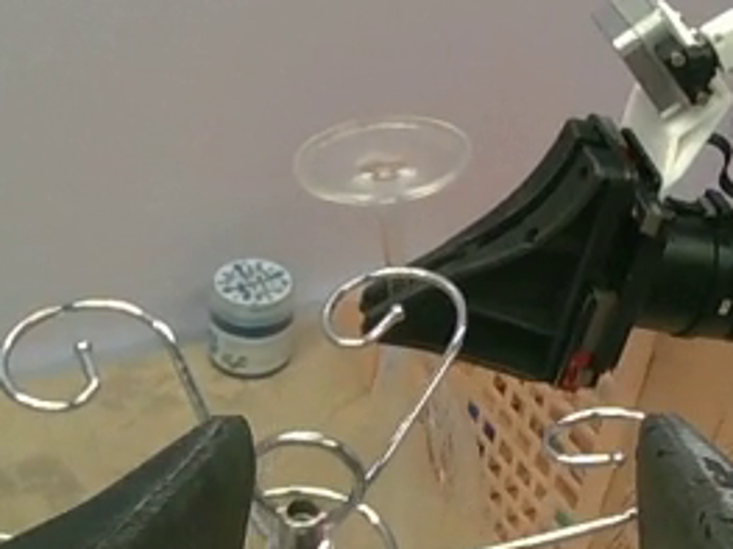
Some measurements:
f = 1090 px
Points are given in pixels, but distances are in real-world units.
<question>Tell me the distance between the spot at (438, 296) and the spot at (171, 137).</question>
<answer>A string stretched from the spot at (438, 296) to the spot at (171, 137) would measure 41.9 centimetres.</answer>
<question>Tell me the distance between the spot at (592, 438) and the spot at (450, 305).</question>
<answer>A string stretched from the spot at (592, 438) to the spot at (450, 305) would measure 19.4 centimetres.</answer>
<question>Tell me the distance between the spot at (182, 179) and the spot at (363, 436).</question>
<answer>A string stretched from the spot at (182, 179) to the spot at (363, 436) would measure 23.5 centimetres.</answer>
